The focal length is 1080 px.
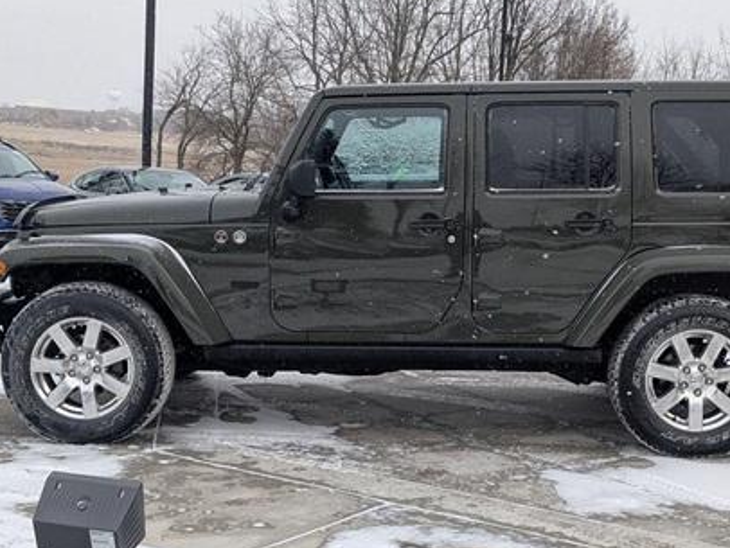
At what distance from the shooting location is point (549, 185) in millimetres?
5362

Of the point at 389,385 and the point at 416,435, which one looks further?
the point at 389,385

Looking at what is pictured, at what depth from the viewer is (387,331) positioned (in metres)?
5.49

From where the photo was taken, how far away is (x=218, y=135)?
3804 centimetres

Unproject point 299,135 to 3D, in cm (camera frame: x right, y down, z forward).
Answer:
(-33, -70, 544)

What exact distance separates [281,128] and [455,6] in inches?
297

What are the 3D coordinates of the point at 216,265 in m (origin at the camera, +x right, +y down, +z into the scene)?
(-0.75, -0.05, 5.51)

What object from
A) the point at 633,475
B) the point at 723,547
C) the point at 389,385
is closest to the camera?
the point at 723,547

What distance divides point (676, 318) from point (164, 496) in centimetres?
256

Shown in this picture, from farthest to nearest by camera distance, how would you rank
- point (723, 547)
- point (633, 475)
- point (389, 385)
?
1. point (389, 385)
2. point (633, 475)
3. point (723, 547)

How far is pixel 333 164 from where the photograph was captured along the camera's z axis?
5483 mm

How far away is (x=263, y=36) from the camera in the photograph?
36.0 m

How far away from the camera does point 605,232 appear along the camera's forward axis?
530 cm

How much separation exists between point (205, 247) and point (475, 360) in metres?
1.49

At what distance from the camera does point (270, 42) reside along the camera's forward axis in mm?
34887

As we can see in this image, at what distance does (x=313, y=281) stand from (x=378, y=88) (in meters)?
1.04

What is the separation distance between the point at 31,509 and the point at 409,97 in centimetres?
264

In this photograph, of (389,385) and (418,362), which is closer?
(418,362)

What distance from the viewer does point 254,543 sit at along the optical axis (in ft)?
13.4

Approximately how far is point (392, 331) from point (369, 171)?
0.82 meters

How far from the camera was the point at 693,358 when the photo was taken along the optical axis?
525cm

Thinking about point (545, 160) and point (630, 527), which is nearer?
point (630, 527)

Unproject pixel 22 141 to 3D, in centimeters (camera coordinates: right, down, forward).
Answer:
(-2164, -843, 6917)
